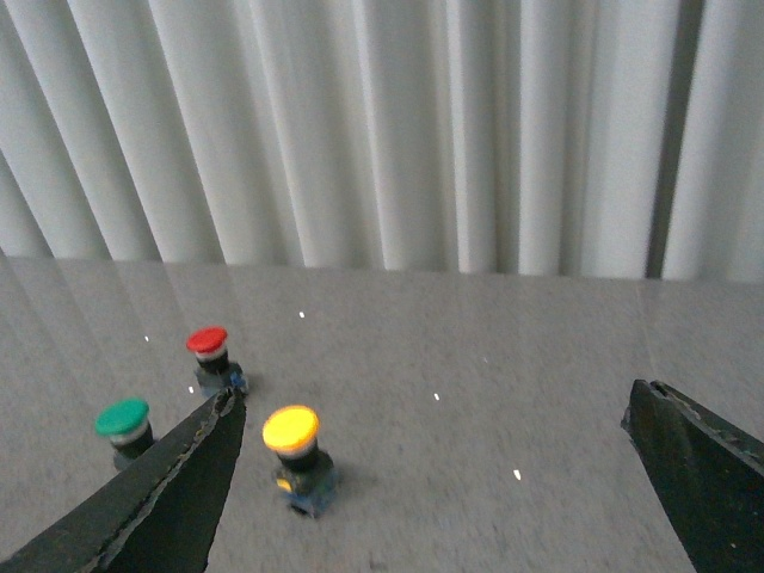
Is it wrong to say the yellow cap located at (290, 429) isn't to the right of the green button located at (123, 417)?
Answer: Yes.
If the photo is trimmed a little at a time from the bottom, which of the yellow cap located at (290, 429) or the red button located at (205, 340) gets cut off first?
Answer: The yellow cap.
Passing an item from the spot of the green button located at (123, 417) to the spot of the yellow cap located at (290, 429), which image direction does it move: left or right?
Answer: Right.
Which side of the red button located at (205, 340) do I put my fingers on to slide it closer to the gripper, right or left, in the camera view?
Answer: Left.
